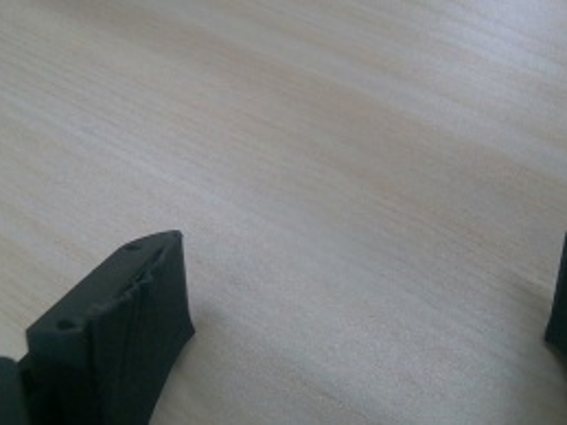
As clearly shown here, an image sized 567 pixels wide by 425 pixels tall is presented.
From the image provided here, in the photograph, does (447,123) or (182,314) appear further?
(447,123)

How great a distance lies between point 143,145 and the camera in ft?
0.438

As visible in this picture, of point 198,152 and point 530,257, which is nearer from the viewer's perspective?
point 530,257

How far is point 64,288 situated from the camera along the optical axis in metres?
0.115

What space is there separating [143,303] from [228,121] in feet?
0.240

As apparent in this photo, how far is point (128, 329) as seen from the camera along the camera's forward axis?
0.230ft

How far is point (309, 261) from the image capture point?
0.371 feet

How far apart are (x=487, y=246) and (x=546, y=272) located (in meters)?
0.015

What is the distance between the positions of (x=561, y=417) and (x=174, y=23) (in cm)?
15.2

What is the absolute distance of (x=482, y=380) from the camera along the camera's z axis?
9.7cm

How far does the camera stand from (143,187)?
12.7 cm

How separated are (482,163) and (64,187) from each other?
4.33 inches

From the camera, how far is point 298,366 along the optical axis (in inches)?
4.00

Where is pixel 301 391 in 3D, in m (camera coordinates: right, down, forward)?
(0.004, 0.037, 0.099)

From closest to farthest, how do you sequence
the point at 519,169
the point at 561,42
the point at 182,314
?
the point at 182,314 → the point at 519,169 → the point at 561,42

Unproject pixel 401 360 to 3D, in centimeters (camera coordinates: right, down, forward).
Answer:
(2.6, 3.2, 10.0)

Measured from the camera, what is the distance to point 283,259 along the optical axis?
11.4 cm

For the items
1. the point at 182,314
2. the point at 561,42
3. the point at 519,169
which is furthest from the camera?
the point at 561,42

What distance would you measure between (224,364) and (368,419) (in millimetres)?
32

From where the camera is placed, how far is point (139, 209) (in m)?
0.124

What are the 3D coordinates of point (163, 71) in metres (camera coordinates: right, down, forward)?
(-0.036, -0.042, 0.147)

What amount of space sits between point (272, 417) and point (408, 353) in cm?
3.2

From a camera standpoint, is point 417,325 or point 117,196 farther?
point 117,196
